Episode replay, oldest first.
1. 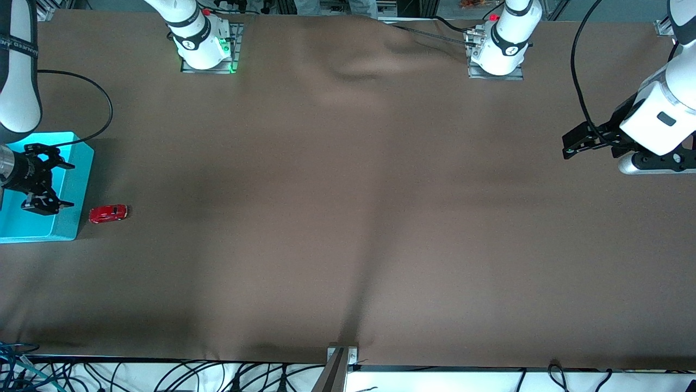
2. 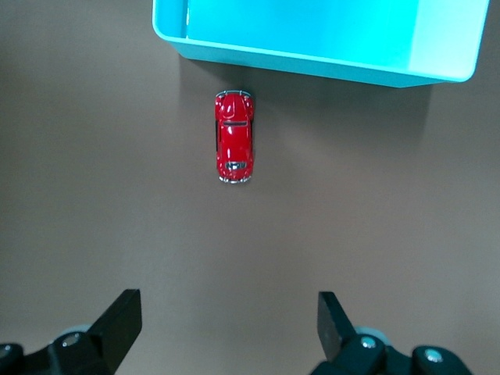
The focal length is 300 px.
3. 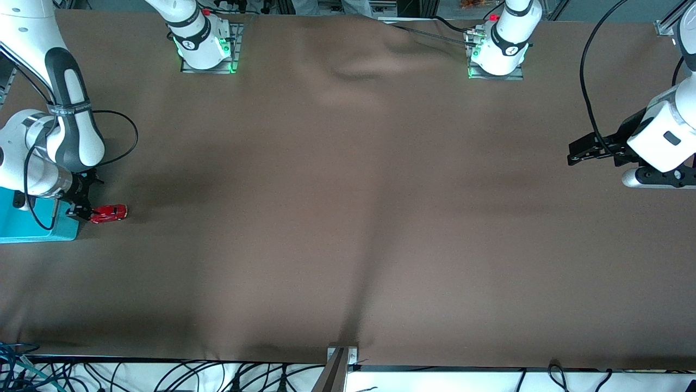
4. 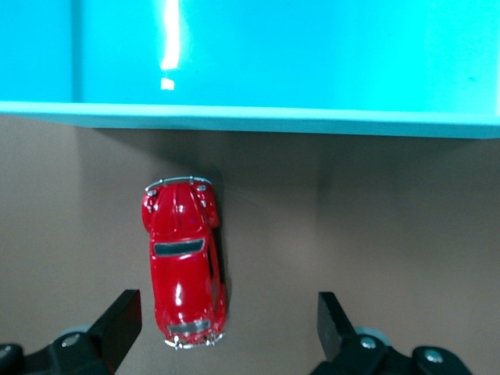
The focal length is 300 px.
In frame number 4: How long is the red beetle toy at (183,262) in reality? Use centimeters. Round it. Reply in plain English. Around 11 cm long.
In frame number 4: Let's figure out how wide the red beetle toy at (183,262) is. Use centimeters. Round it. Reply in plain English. The red beetle toy at (183,262): about 4 cm.
